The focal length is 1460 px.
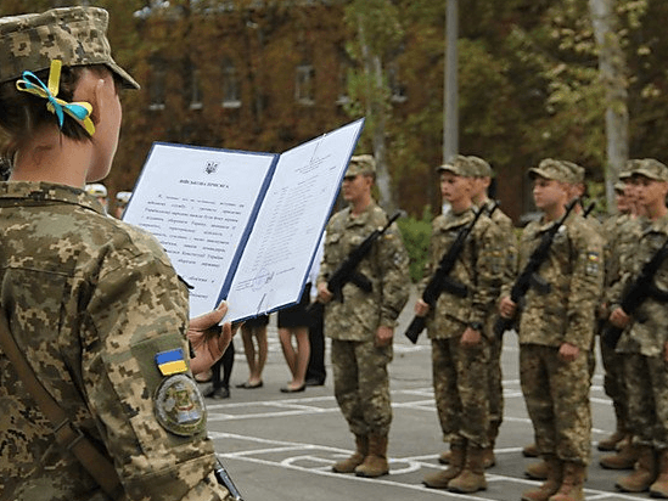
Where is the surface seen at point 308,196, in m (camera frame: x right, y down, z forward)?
(-0.06, -0.12, 3.33)

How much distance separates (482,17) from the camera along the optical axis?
4350 cm

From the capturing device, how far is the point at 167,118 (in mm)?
50334

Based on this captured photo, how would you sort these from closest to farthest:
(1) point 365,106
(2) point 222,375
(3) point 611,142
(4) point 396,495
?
(4) point 396,495 < (2) point 222,375 < (3) point 611,142 < (1) point 365,106

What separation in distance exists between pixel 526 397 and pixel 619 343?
95cm

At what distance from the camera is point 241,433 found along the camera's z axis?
11.9 m

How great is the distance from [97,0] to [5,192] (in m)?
34.2

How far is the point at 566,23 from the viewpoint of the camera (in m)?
41.1

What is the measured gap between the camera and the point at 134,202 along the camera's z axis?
361 centimetres

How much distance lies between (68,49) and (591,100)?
2437 cm

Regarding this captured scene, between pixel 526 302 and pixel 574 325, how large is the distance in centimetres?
47

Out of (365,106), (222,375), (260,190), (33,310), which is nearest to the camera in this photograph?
(33,310)

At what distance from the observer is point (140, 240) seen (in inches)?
98.5

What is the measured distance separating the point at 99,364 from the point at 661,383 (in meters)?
7.62

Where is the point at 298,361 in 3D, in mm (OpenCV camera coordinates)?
(-361, 1138, 14949)

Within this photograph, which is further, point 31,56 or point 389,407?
point 389,407

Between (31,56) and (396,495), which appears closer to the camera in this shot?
(31,56)

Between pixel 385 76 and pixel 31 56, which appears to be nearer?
pixel 31 56

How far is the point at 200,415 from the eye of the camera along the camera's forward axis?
247 centimetres

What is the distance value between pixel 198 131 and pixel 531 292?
41497mm

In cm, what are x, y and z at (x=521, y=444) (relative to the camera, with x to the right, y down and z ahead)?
(147, 153, 1149)

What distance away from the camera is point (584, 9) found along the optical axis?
3724 cm

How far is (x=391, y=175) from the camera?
137ft
